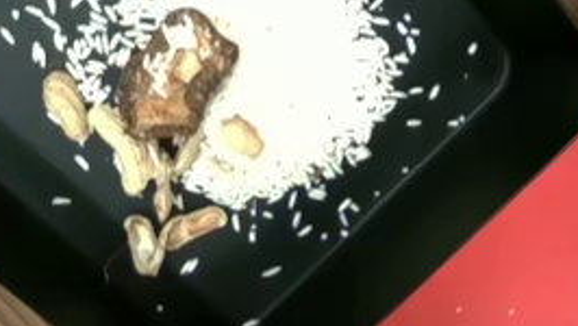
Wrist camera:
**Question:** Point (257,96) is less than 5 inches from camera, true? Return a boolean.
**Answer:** false

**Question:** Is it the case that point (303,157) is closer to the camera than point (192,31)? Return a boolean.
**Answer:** false

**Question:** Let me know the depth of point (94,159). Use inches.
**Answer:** 9.7 inches

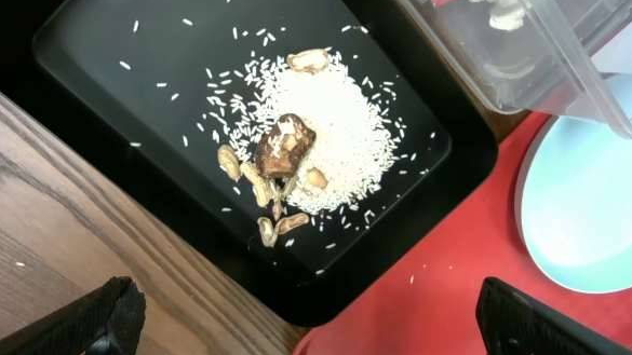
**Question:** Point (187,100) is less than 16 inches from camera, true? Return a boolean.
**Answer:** true

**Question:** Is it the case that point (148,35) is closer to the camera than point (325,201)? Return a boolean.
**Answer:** true

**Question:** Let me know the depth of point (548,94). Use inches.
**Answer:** 8.3 inches

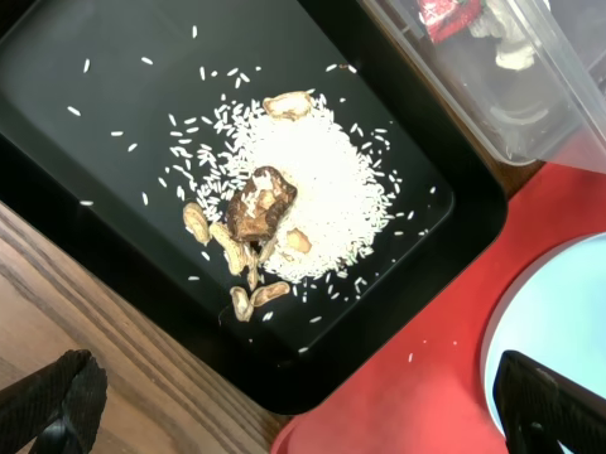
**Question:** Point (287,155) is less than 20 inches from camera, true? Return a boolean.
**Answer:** true

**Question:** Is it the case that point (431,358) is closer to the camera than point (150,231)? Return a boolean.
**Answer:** false

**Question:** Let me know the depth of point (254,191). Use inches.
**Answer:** 9.0 inches

